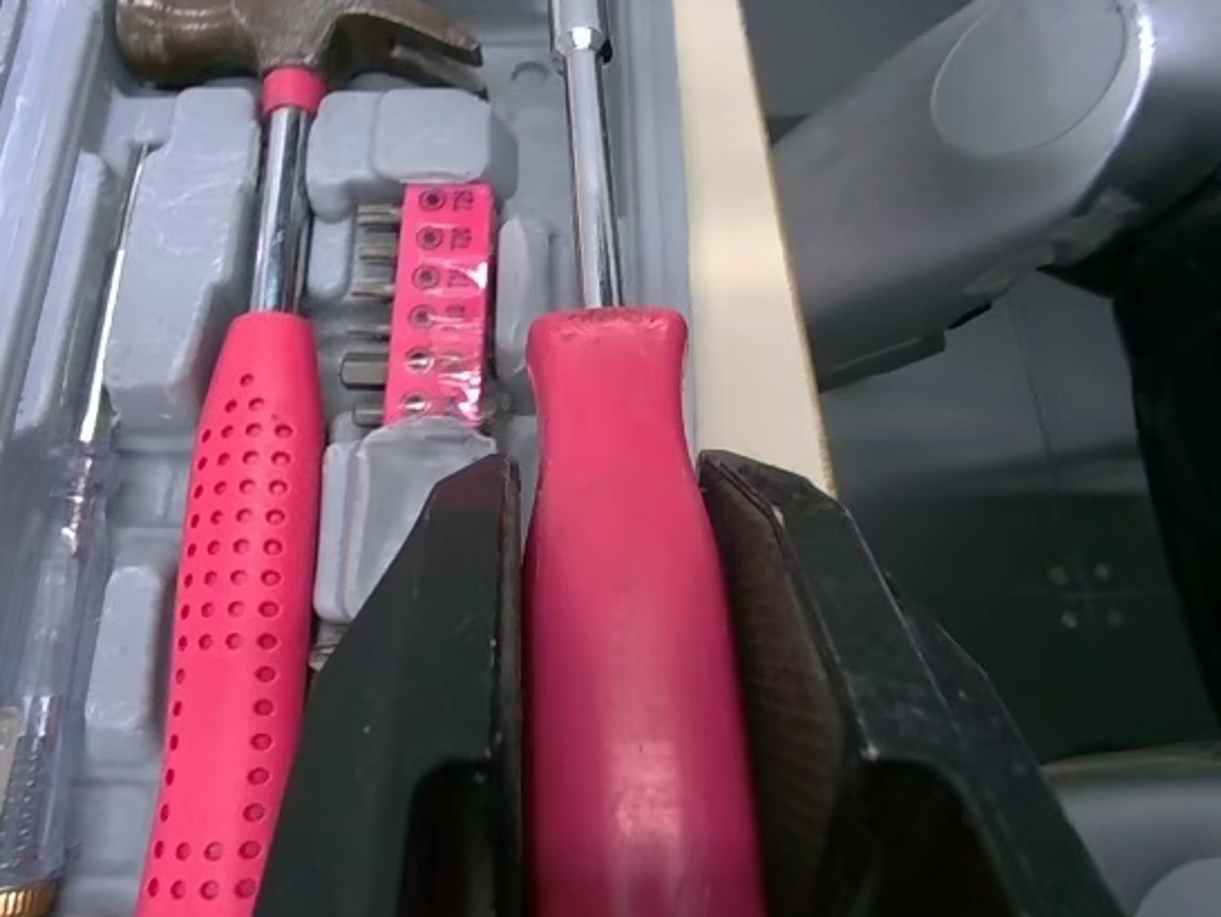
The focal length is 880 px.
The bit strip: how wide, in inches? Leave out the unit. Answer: 0.6
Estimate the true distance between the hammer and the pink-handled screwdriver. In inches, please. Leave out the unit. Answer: 5.7
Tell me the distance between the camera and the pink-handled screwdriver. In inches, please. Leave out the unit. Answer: 2.8
